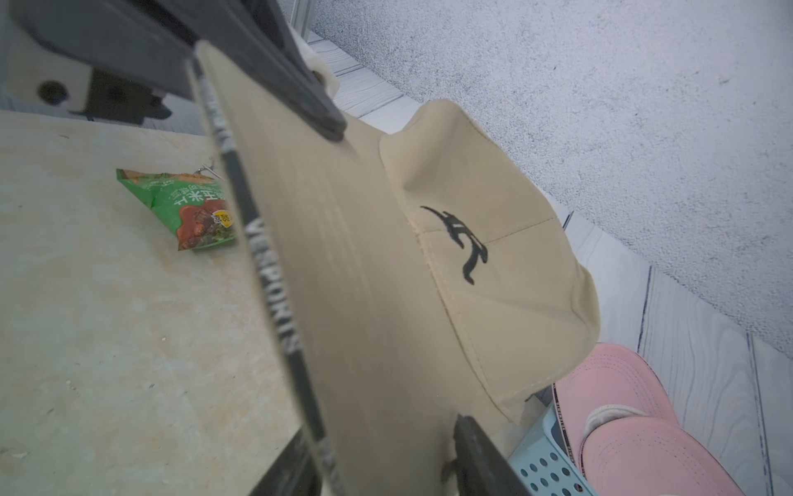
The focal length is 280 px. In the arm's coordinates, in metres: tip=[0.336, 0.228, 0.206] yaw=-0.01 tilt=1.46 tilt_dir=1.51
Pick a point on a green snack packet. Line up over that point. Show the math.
Green snack packet: pixel (189, 210)
Spot straight below the gripper: below the picture
Offset right in the picture ≈ -0.201 m
Offset up in the picture ≈ 0.251 m
Picture right, in the arm's axes = (cos(yaw), sin(yaw)) = (cos(-0.01), sin(-0.01)) = (1.000, -0.010)
Picture up, in the arm's axes = (-sin(yaw), cos(yaw)) = (0.010, 1.000)
Move = offset right * picture right + offset up * picture up = -0.201 * (1.000, -0.010) + 0.251 * (0.010, 1.000) = (-0.198, 0.253) m
Goal = tip + move = (0.336, 0.228) + (-0.198, 0.253) = (0.138, 0.481) m
Distance to move = sqrt((-0.198)^2 + 0.253^2) = 0.321 m
Lined up to begin with (within 0.02 m)? 0.321 >= 0.02, so no
